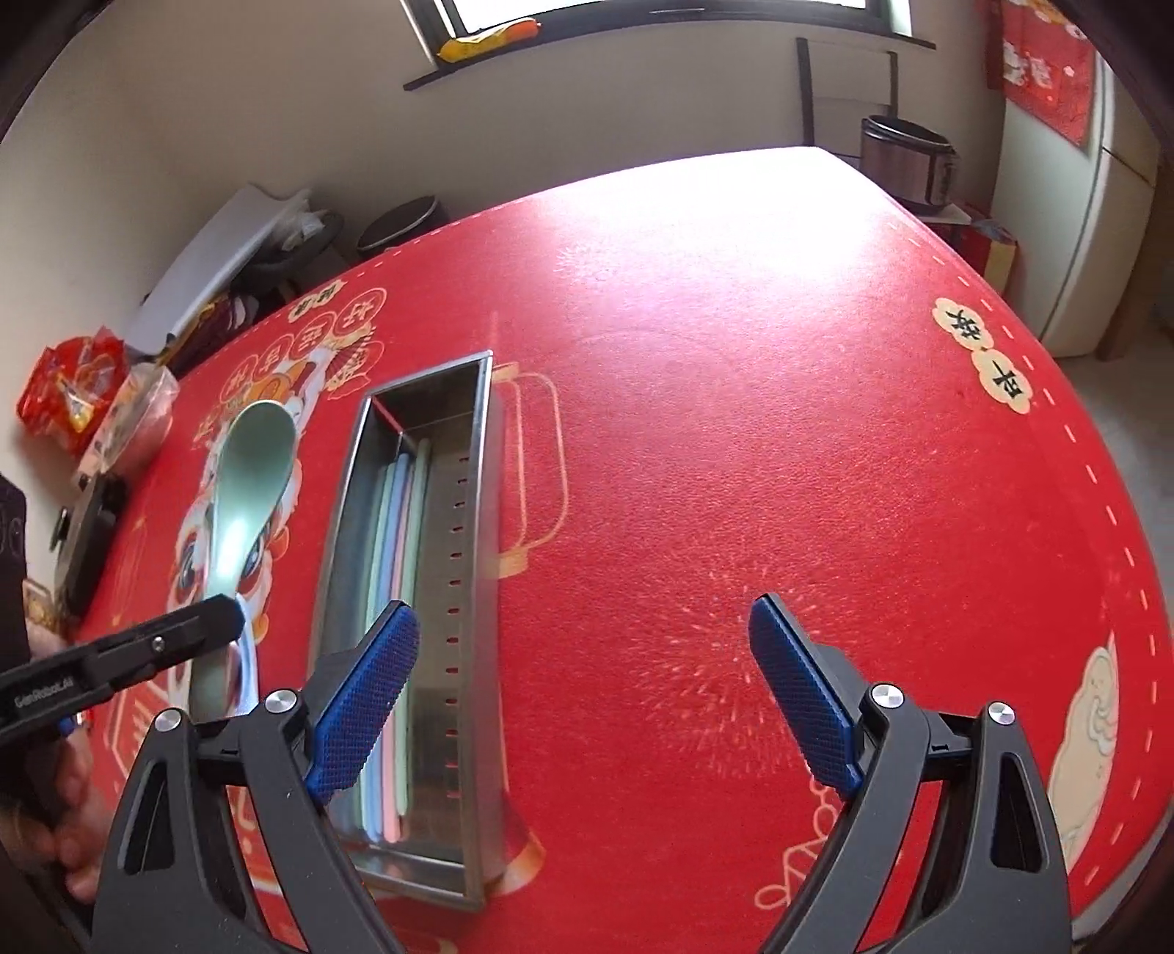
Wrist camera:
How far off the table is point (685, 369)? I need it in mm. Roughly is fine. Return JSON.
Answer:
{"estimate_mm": 0}
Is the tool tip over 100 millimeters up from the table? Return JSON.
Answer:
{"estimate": false}
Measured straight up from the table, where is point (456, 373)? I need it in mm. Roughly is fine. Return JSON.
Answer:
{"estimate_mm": 35}
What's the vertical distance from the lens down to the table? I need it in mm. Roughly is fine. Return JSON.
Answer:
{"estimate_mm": 202}
